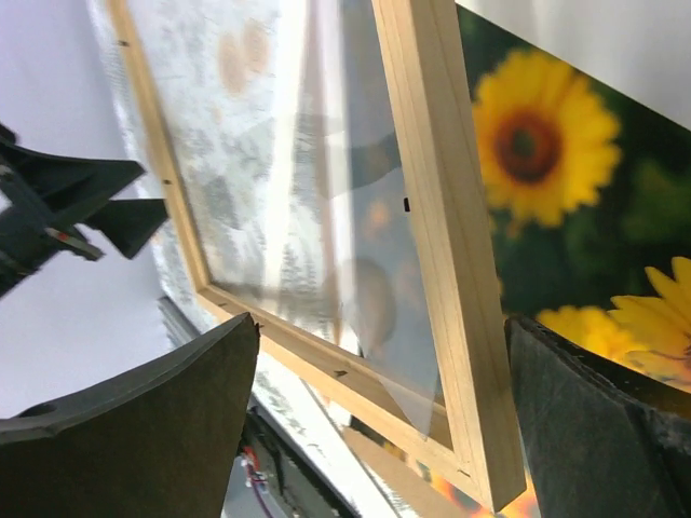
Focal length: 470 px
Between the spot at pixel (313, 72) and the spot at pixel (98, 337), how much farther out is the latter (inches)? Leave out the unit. 20.9
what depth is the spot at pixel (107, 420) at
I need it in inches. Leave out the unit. 2.8
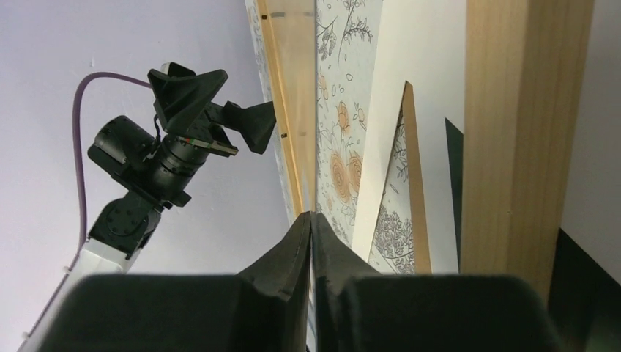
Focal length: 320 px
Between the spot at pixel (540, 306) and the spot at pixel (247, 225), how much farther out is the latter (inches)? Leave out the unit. 26.2
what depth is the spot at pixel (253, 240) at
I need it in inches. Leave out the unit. 27.9
